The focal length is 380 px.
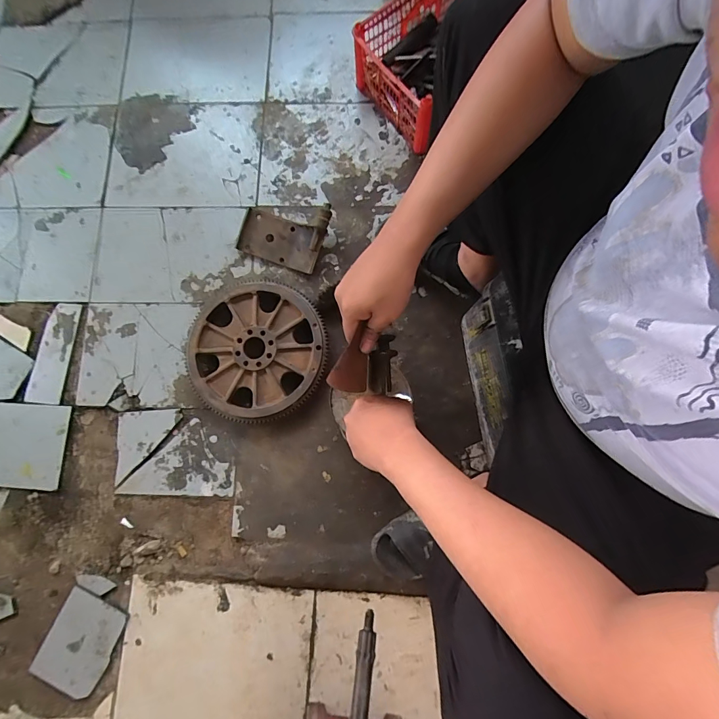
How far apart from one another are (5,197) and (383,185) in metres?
0.912

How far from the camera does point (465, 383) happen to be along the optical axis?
834mm

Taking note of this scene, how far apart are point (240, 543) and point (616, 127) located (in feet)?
2.997

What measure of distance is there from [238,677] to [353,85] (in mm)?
1310

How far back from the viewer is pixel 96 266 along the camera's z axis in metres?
0.891

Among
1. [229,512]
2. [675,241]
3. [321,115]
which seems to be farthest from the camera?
[321,115]

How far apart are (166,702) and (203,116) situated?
129.3cm

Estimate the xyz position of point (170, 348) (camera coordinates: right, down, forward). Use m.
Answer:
(-0.436, -0.025, 0.872)

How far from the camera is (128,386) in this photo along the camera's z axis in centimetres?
86.4

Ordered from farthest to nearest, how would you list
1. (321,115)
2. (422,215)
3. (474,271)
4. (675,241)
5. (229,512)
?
(321,115)
(229,512)
(474,271)
(422,215)
(675,241)

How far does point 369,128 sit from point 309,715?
1.258 metres

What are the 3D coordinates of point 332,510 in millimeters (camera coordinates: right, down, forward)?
(-57, 322, 805)

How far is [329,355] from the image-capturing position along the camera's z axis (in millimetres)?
825

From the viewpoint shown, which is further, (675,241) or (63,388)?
(63,388)

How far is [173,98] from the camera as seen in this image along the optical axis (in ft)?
3.078

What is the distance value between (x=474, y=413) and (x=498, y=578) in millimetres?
532

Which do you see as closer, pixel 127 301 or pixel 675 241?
pixel 675 241

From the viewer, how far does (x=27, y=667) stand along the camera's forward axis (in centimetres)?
75.5

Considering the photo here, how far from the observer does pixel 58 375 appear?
859 millimetres

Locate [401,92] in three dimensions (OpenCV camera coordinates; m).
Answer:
(0.090, -0.569, 0.805)

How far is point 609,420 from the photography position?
1.167ft

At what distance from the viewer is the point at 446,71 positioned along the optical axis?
16.75 inches
